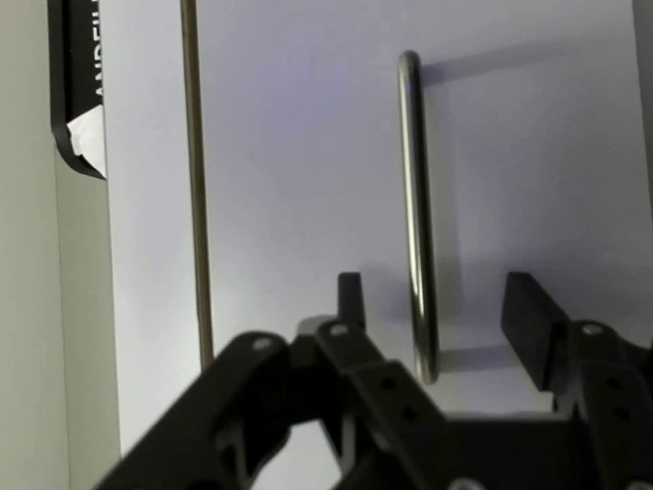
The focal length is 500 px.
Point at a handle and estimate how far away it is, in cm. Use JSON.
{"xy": [422, 278], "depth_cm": 16.0}
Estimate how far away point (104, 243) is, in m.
0.886
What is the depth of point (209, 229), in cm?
18.3
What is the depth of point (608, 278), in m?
0.152
